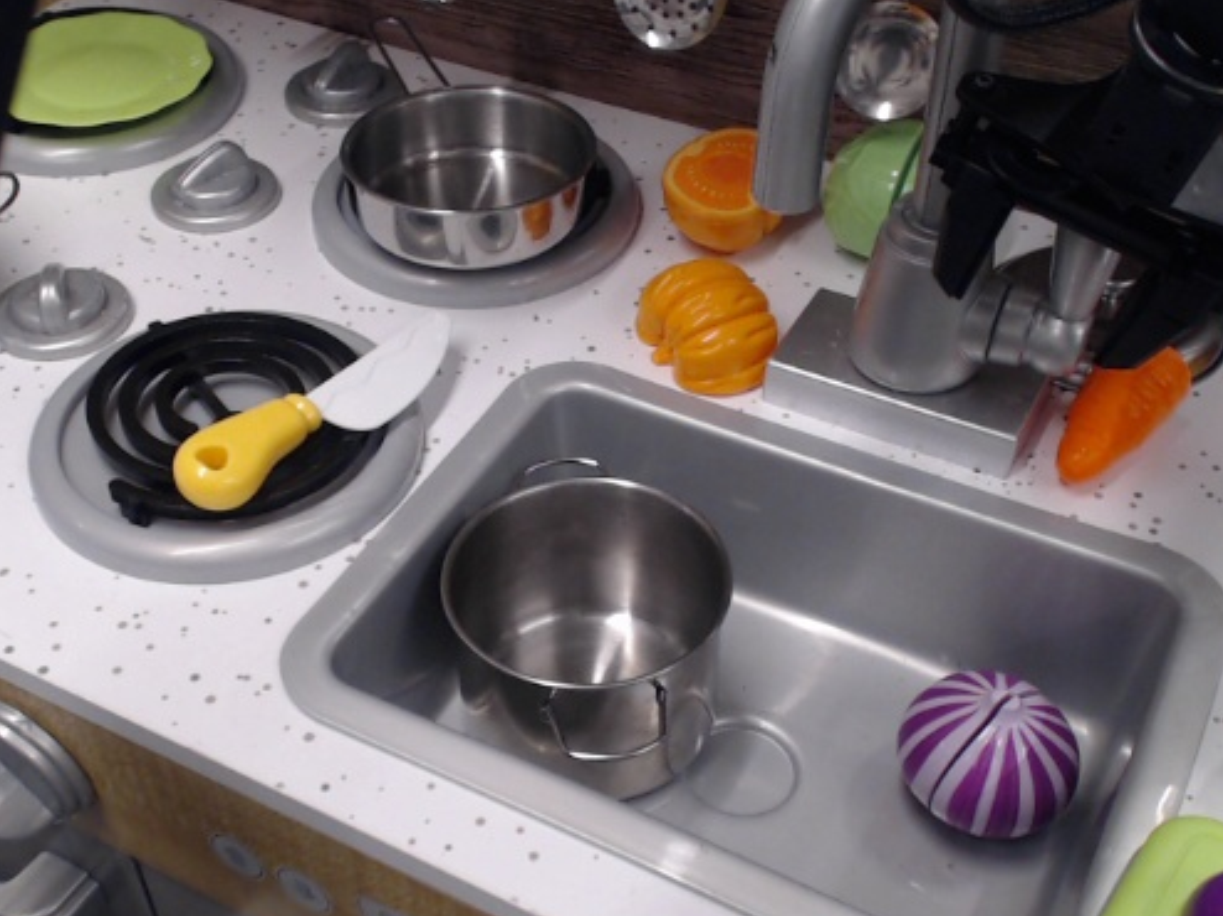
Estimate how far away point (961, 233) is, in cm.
44.4
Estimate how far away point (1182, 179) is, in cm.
39.8
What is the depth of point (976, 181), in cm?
42.7
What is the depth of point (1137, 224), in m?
0.426
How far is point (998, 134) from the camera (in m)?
0.427
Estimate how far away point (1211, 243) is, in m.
0.417
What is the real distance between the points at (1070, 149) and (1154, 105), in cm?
3.0
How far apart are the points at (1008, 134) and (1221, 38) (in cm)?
7.4
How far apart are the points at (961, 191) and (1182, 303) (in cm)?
6.9
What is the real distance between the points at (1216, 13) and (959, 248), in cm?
10.6
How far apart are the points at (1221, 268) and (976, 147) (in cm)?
7.5
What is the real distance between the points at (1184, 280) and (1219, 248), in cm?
1.2
